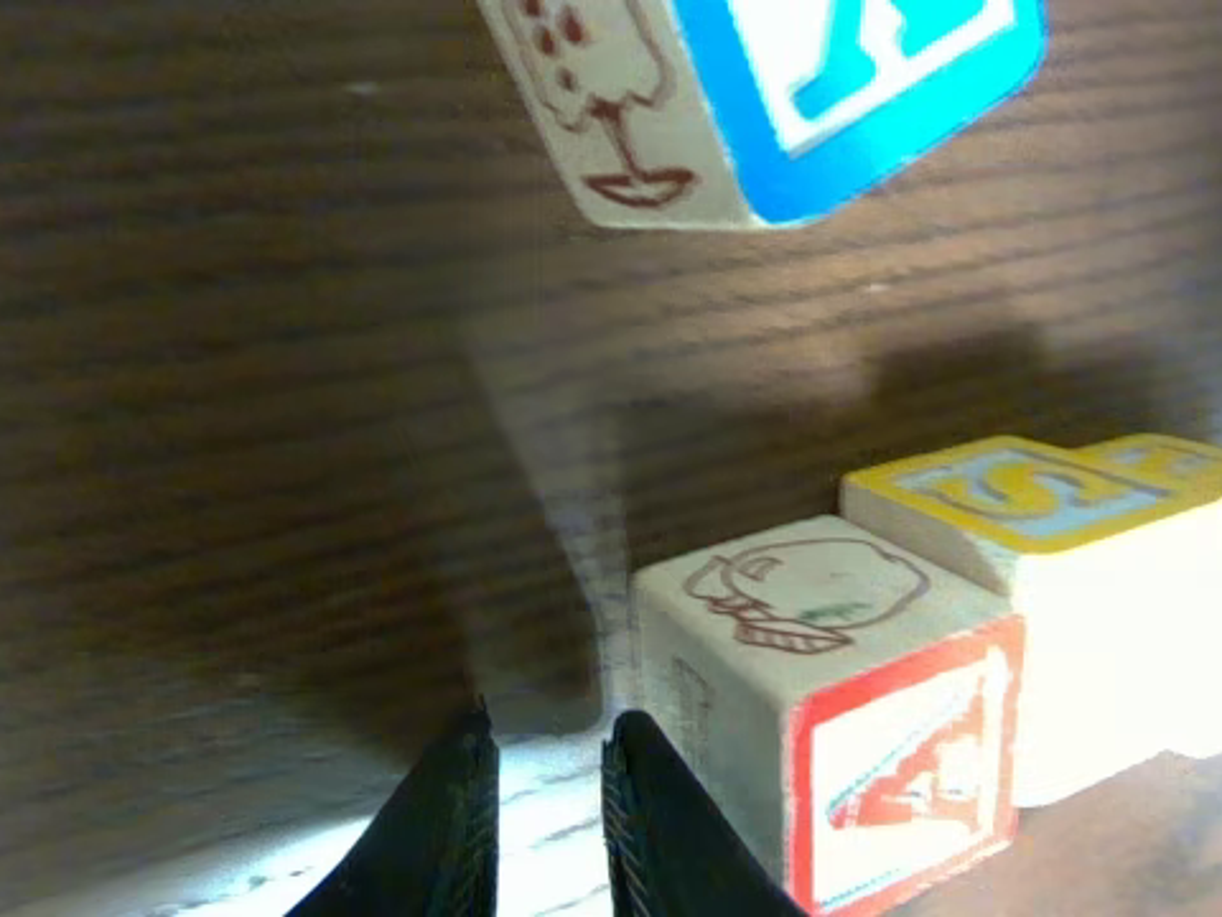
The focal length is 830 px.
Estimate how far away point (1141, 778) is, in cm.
15.4
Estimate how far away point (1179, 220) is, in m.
0.118
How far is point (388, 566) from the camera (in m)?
0.087
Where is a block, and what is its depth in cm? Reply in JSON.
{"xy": [1085, 536], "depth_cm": 8.9}
